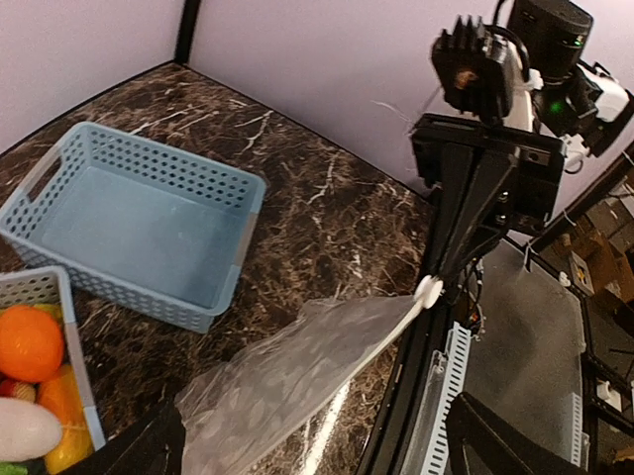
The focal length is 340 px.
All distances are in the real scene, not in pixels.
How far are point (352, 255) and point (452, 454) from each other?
1.478ft

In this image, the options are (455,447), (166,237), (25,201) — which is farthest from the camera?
(166,237)

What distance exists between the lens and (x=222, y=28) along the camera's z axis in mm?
688

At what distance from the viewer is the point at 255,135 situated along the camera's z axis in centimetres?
63.1

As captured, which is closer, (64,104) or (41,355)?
(41,355)

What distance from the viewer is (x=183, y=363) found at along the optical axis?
1.143ft

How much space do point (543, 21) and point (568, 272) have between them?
305.6 cm

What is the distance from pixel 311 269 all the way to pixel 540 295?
22.50 inches

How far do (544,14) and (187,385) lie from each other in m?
0.457

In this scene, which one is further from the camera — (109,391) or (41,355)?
(109,391)

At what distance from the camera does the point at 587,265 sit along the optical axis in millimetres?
2452

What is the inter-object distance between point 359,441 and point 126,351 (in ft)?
0.958

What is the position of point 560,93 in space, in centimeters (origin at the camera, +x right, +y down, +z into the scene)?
(20.8, -12.0, 20.9)

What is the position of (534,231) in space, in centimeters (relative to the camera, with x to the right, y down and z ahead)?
(15.1, -0.5, 19.3)

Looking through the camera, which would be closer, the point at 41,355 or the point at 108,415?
the point at 41,355

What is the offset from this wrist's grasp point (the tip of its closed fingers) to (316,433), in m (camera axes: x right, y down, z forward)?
(0.007, 0.171, 0.257)

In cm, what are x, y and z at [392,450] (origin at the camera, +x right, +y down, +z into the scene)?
(10.6, 26.5, 36.0)

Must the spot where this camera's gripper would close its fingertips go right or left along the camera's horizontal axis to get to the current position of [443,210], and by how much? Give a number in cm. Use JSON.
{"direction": "right", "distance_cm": 7.2}

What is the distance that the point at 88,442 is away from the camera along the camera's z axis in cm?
22.4

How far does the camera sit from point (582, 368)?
569mm

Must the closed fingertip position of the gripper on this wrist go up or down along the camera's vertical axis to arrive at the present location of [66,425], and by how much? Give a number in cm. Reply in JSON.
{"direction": "down", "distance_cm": 11.1}

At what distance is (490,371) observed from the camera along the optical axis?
48.3 cm

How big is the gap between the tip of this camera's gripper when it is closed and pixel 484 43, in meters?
0.157

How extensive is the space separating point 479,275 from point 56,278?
65.2 cm

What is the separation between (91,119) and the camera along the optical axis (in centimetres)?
51.1

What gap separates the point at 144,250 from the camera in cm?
40.8

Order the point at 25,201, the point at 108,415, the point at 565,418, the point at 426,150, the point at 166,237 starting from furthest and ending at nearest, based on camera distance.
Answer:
the point at 565,418
the point at 166,237
the point at 25,201
the point at 108,415
the point at 426,150
